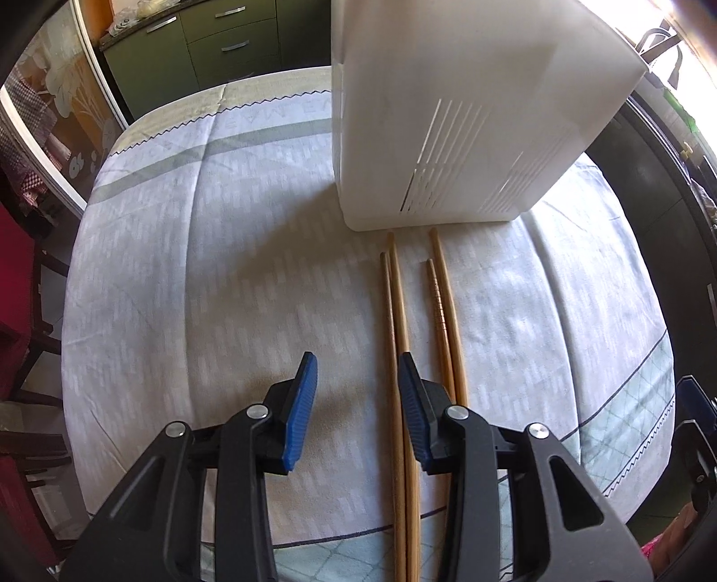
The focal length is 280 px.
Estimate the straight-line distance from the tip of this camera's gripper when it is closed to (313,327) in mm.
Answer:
31

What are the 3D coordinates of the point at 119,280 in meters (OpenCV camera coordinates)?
(-0.168, -0.009, 0.142)

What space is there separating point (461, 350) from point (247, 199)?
164mm

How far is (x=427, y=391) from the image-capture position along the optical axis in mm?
91

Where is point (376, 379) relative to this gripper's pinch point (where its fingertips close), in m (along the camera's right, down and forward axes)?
(0.011, 0.009, 0.006)

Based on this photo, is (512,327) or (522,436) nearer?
(522,436)

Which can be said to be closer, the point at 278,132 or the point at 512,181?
the point at 512,181

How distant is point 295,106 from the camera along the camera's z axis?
0.681 ft

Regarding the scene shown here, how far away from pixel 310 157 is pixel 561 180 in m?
0.245

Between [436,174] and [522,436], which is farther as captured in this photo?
[436,174]

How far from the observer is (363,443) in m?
0.125

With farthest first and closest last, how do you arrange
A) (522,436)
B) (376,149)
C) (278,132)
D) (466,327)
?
(278,132) → (466,327) → (376,149) → (522,436)

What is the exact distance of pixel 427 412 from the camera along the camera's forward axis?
0.080 m

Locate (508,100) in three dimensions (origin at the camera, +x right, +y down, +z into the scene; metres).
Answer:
(0.058, -0.073, 0.073)

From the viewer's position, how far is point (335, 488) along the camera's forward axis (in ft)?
0.378

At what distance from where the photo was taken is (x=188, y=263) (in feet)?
0.493

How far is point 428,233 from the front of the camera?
16.7 centimetres

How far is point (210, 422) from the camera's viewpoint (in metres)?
0.121

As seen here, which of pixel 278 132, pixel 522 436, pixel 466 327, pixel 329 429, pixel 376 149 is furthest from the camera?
pixel 278 132

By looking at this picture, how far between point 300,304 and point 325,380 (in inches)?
1.67

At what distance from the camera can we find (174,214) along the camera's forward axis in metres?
0.162

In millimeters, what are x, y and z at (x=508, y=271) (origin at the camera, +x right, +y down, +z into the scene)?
(101, -15, 164)

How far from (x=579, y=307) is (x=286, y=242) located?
0.708 feet

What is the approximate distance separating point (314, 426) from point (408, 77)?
6.00 inches

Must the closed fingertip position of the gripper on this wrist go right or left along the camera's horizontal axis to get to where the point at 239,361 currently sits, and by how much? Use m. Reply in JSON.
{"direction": "left", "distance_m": 0.061}

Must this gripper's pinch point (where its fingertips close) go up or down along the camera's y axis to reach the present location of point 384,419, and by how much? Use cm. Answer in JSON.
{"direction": "down", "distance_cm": 2.9}
